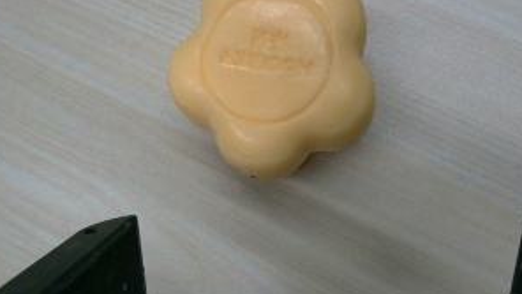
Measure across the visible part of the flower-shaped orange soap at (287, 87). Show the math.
Physical span ≈ 6.2 cm
Opposite edges: (170, 87), (372, 87)
Span in the image = 372 - 170 = 202 px
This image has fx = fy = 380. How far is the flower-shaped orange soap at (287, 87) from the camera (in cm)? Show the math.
Distance = focal length * physical span / span in the image = 380 * 6.2 / 202 = 11.7 cm
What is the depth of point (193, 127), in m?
0.155
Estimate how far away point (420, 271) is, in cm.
14.5
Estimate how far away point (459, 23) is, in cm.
14.2
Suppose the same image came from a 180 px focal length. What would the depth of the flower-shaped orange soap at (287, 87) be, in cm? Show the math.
Distance = focal length * physical span / span in the image = 180 * 6.2 / 202 = 5.5 cm
